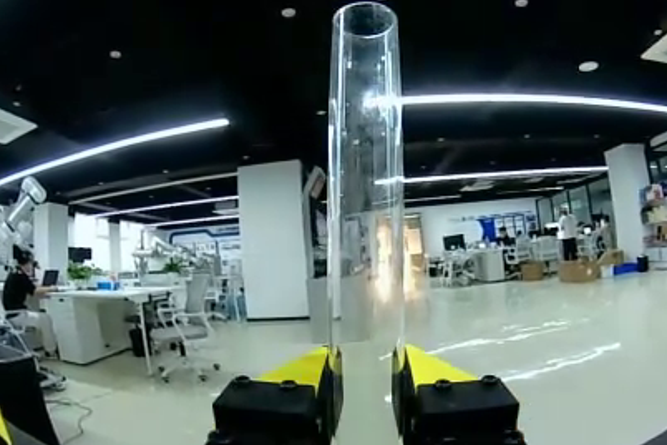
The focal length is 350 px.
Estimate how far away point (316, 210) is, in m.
5.705
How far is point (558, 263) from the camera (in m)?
5.800
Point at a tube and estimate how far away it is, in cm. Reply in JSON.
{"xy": [367, 321], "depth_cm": 10.3}
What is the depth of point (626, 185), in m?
5.238
